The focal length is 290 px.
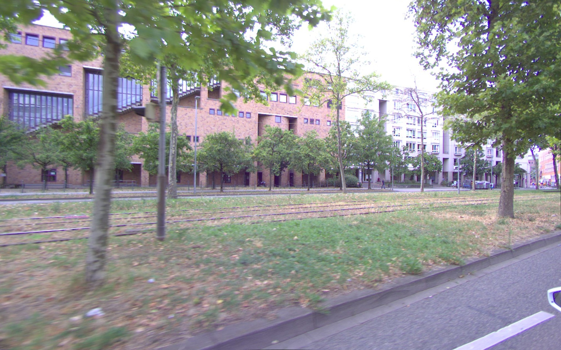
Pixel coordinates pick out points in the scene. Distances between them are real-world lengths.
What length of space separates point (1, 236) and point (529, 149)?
7681cm

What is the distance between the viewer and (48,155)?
29340mm

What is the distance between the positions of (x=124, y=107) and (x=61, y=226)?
4120 centimetres

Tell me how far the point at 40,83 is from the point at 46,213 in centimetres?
840

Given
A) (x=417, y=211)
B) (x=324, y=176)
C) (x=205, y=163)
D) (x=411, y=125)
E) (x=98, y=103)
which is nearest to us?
(x=98, y=103)

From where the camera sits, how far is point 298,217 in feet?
30.7

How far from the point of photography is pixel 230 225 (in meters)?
7.27

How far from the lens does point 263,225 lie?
7298mm

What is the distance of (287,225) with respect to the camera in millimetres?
7384

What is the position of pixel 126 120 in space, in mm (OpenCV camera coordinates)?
(-24404, -8493, 44832)

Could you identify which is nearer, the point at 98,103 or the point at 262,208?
the point at 98,103

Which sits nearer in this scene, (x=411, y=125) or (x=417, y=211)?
(x=417, y=211)

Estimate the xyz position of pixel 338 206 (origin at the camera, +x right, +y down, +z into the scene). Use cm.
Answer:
(244, 126, 1263)

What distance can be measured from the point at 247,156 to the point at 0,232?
23367mm

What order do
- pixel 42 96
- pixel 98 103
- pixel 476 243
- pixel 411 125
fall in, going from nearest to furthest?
pixel 98 103
pixel 476 243
pixel 42 96
pixel 411 125

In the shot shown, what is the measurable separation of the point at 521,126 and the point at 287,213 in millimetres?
7798

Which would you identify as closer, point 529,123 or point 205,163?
point 529,123

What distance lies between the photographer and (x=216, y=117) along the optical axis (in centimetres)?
4650

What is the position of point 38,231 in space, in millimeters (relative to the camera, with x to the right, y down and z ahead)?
(-5739, 1233, 6764)

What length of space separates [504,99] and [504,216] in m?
3.62

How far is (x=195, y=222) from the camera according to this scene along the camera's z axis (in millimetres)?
8296

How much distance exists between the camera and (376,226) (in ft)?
23.1

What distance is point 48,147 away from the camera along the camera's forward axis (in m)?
29.9
